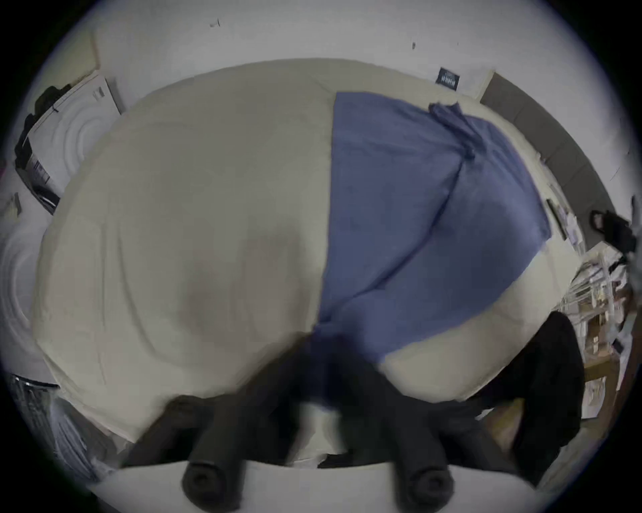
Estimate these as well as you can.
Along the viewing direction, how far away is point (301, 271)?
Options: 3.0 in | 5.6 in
5.6 in

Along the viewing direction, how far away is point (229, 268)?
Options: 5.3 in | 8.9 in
5.3 in

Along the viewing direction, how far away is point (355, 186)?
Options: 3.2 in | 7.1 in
7.1 in

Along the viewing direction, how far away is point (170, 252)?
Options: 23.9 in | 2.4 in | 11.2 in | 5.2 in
5.2 in

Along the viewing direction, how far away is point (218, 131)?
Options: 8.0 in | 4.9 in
8.0 in

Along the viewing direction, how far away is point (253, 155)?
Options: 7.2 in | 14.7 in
7.2 in

